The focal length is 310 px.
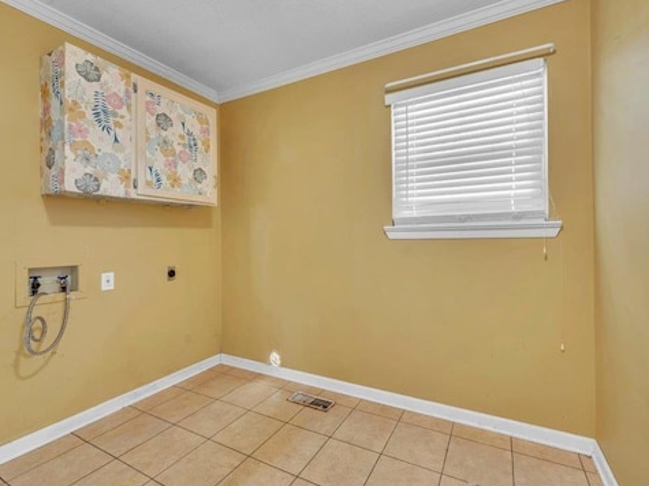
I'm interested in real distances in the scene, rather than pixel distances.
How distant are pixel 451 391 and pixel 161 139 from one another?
2634 millimetres

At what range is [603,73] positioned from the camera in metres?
1.33

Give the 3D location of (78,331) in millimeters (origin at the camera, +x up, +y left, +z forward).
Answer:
(-565, 1563, 2185)

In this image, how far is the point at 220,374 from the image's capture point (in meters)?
2.84

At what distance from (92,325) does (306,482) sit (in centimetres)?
173

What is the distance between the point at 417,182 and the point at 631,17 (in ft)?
3.90

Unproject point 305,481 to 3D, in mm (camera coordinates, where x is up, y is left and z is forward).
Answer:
(-1175, 80, 1561)

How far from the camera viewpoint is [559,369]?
1609mm

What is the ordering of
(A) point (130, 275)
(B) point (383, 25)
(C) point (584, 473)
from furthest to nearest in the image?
(A) point (130, 275), (B) point (383, 25), (C) point (584, 473)

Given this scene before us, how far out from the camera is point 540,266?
5.41ft

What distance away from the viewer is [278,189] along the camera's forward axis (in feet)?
8.83

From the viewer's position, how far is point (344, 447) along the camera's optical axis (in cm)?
178

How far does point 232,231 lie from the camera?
119 inches

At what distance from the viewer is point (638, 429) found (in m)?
1.04

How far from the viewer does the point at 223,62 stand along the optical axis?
250 centimetres

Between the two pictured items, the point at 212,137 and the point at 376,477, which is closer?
the point at 376,477

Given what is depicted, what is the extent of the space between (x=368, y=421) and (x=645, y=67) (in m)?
2.22

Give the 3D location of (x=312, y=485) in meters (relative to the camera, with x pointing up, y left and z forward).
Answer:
(-1.18, 0.05, 1.53)

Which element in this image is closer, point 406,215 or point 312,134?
point 406,215

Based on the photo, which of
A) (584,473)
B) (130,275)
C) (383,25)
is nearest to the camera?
(584,473)

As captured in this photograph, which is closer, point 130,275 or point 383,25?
point 383,25

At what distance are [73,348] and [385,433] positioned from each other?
205cm

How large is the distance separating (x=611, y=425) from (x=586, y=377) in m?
0.29
